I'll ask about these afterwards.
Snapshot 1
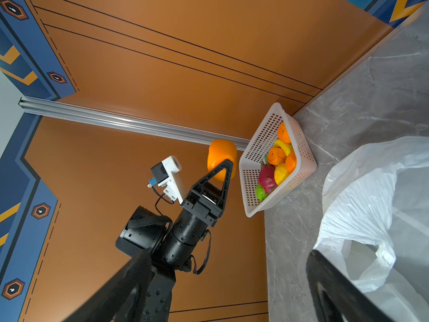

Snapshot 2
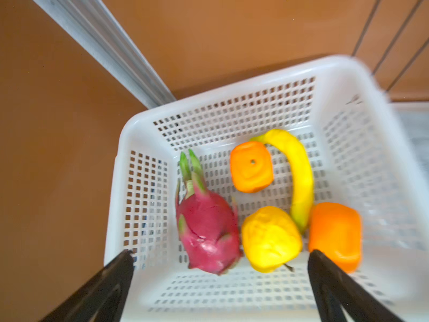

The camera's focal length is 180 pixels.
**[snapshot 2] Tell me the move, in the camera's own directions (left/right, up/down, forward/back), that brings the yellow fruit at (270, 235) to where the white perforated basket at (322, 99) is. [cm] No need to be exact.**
Right by 9cm, up by 16cm and forward by 5cm

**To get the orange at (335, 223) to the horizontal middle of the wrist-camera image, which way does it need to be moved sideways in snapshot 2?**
Left

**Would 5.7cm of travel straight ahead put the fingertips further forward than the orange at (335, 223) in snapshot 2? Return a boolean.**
False

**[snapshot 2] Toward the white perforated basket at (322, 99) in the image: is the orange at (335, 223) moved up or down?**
Up

